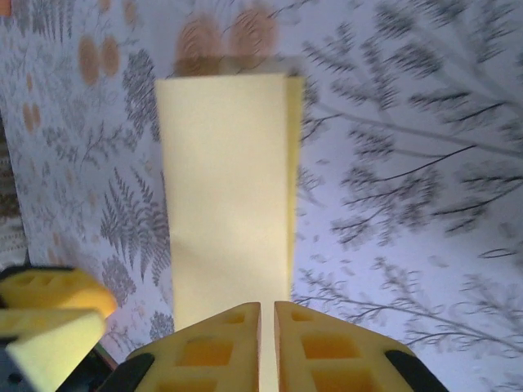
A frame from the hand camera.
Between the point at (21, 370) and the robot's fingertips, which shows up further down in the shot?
the point at (21, 370)
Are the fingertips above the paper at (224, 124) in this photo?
no
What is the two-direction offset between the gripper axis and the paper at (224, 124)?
left by 2.0 cm; up by 3.7 cm
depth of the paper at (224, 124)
15.8 cm
